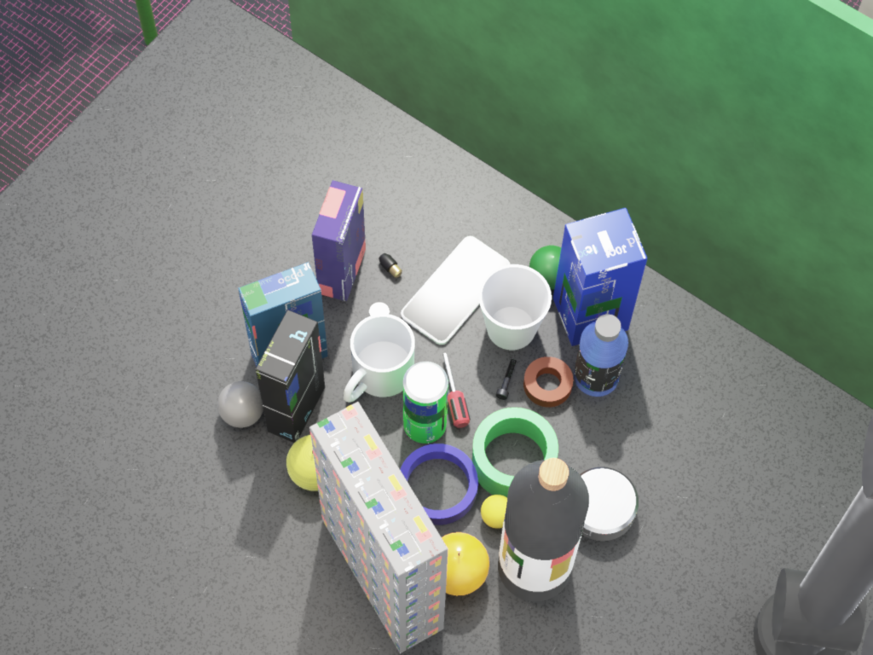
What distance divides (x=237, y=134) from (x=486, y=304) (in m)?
0.434

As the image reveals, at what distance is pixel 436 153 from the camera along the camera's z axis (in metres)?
2.287

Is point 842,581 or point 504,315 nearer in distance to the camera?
point 842,581

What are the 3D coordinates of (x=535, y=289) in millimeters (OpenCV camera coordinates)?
(124, -47, 2130)

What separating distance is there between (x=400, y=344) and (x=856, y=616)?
0.651 metres

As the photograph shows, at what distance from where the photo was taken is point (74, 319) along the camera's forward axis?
85.49 inches

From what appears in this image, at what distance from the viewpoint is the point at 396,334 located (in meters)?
2.132

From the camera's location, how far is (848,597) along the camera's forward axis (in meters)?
1.767

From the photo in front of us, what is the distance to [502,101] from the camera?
2493mm

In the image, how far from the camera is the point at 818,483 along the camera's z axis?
2087mm

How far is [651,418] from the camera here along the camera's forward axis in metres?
2.122

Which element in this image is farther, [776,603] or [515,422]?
[515,422]

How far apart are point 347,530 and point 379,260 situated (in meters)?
0.433

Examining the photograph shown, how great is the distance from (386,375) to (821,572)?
0.585 metres

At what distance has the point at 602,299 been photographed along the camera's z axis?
206.5 cm

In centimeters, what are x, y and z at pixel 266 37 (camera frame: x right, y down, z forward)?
(-23.6, -40.2, 236.5)

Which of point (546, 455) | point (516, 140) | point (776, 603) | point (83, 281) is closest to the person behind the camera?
point (776, 603)
